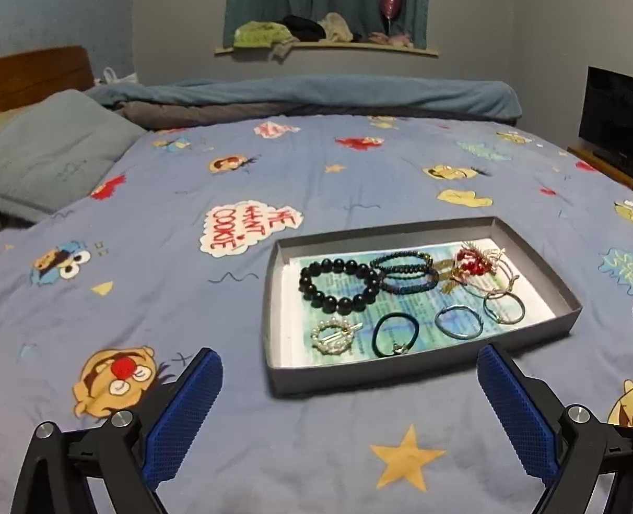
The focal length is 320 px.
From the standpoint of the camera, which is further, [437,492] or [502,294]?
[502,294]

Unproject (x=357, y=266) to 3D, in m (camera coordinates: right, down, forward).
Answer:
(0.046, 0.011, 0.358)

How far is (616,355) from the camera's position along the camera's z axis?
20.3 centimetres

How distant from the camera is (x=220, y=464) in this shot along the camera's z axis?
0.601ft

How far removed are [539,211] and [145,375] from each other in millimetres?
618

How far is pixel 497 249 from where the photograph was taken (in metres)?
0.37

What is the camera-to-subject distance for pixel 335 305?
1.033ft

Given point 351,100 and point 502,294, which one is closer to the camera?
point 502,294

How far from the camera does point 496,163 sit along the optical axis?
67.9 cm

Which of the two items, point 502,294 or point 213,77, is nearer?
point 502,294

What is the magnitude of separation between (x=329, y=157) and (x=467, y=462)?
665 mm

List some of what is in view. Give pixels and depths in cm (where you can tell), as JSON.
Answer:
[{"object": "pearl clip", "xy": [333, 335], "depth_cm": 28.7}, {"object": "dark blue bead bracelet", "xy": [406, 273]}, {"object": "gray tray", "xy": [276, 312], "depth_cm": 31.0}, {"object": "big black bead bracelet", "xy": [338, 283]}, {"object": "black hair tie", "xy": [396, 335]}, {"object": "blue ring", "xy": [458, 322]}]

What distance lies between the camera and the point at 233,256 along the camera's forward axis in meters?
0.40

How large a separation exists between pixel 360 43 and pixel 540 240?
7.129 ft

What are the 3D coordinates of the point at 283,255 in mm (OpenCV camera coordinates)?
(-40, -2, 386)

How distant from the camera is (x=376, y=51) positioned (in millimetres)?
1957

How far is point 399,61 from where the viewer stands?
2.00 meters

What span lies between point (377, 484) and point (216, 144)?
2.881 ft
